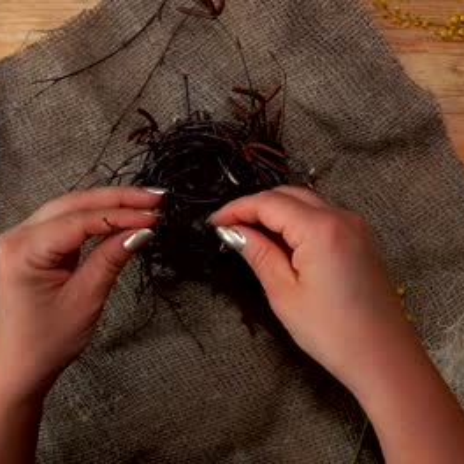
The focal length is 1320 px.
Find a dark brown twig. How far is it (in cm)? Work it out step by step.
Position in the image: (130, 102)
Edge pixels: (72, 188), (187, 16)
Size in the image = √((187 − 72)² + (188 − 16)²) = 207 px
Real size ≈ 13.0 cm
Distance from the camera = focal length × real size ÷ size in the image = 1320 × 13.0 ÷ 207 = 82.9 cm
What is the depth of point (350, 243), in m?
0.660
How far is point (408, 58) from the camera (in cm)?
83.0
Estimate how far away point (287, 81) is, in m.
0.815
